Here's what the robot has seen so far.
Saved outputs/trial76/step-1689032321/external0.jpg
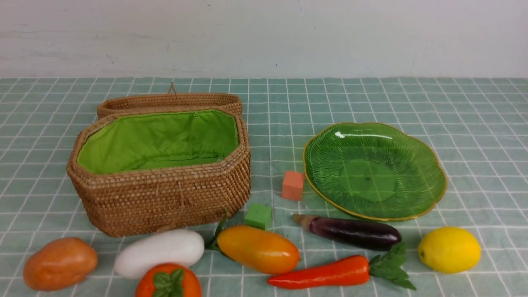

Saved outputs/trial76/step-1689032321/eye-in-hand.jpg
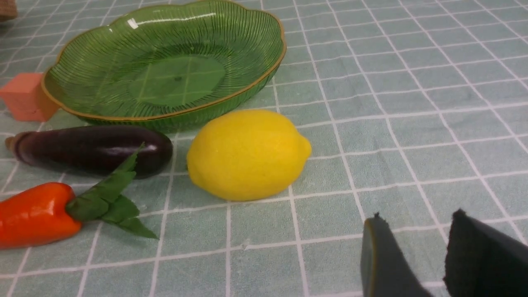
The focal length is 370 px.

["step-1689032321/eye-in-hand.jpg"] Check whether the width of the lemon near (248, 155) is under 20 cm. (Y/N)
Y.
